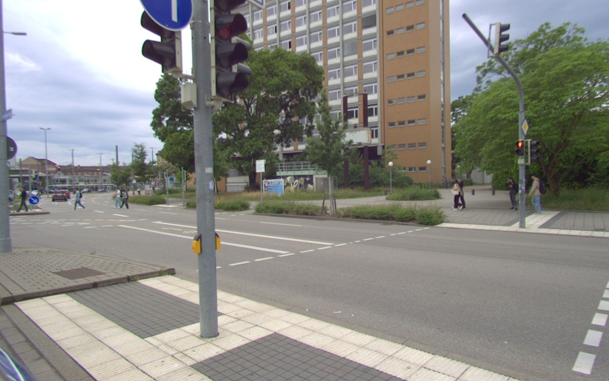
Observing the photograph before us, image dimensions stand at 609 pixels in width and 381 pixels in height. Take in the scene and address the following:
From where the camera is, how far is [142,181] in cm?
4289

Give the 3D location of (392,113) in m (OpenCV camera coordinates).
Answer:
(14.24, -12.16, 59.38)

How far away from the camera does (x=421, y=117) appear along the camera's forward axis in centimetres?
5681

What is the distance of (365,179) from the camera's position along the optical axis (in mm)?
39247

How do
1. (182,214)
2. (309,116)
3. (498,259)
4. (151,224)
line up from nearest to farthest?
(498,259) → (151,224) → (182,214) → (309,116)

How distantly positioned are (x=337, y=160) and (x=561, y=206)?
1157cm

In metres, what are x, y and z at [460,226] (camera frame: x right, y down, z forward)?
(6.33, 1.42, 14.88)

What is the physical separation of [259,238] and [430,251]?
575 cm

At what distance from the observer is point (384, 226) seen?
53.2 ft

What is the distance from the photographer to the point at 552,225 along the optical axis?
1376 centimetres

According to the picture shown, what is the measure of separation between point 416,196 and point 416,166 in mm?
31337

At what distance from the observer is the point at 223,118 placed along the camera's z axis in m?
40.4

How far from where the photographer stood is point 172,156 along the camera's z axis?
41738 millimetres

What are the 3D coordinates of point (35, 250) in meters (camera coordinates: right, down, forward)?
(-7.54, 1.63, 10.45)

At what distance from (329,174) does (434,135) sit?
44.0m

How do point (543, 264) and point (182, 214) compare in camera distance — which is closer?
point (543, 264)

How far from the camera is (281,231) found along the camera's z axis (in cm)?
1449

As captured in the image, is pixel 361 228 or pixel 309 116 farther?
pixel 309 116

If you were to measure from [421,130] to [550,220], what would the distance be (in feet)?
144

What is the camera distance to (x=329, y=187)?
64.6 ft

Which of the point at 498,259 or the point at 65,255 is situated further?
the point at 65,255

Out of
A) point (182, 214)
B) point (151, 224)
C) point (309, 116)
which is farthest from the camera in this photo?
point (309, 116)

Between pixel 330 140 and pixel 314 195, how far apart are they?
52.1ft
